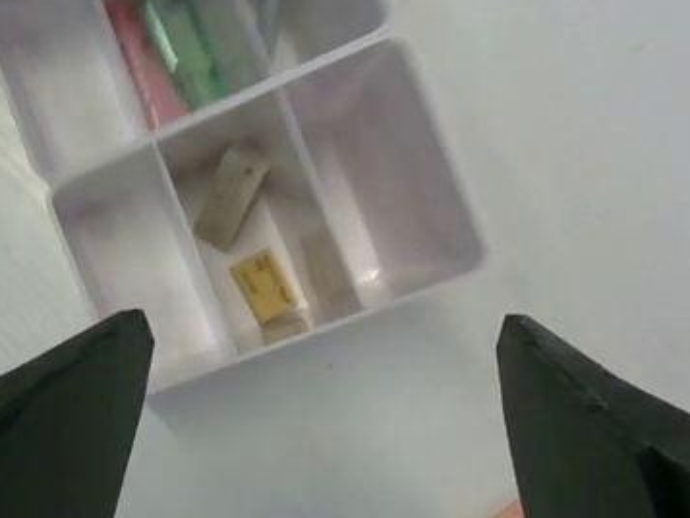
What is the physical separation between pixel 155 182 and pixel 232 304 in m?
0.09

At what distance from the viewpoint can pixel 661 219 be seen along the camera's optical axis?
1.481ft

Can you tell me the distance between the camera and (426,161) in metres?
0.30

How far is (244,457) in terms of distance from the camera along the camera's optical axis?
1.268 feet

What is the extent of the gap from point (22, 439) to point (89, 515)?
31mm

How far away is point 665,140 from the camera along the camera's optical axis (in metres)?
0.46

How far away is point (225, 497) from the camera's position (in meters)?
0.38

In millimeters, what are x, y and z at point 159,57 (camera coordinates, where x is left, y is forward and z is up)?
(93, 379, 102)

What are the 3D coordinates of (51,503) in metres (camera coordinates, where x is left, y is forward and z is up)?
(0.041, 0.108, -0.034)

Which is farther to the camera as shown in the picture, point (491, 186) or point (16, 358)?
point (491, 186)

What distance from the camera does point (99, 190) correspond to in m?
0.34

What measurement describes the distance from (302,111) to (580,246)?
0.630ft

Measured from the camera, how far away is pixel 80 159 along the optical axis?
0.38 m

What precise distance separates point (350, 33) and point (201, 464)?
0.723ft

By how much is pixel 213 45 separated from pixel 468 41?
14.9 centimetres

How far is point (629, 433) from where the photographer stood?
8.6 cm

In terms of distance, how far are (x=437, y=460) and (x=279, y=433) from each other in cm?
8.7

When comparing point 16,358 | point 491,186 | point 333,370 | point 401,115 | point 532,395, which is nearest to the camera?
point 532,395

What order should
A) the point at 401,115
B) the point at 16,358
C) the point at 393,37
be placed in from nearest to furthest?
1. the point at 393,37
2. the point at 401,115
3. the point at 16,358

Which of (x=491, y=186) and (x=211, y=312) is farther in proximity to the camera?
(x=491, y=186)

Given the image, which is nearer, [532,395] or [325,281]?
[532,395]

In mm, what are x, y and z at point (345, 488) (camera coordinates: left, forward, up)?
(0, 396, -118)

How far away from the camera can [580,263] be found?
43.7cm
